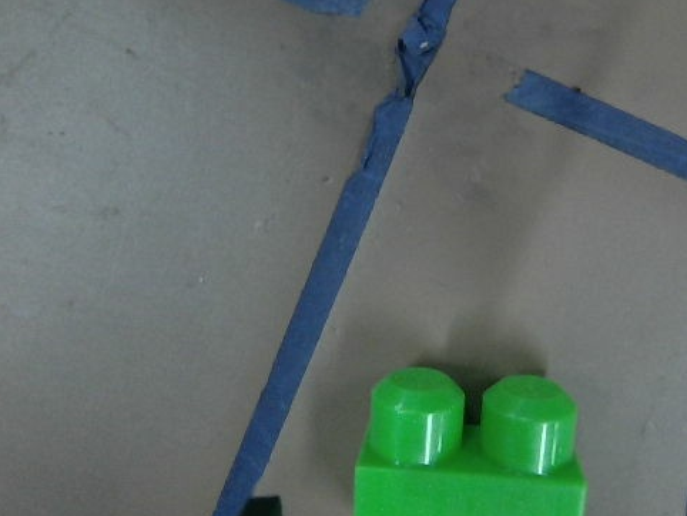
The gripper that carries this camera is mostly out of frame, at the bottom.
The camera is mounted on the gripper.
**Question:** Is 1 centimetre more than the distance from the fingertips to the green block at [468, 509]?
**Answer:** nope

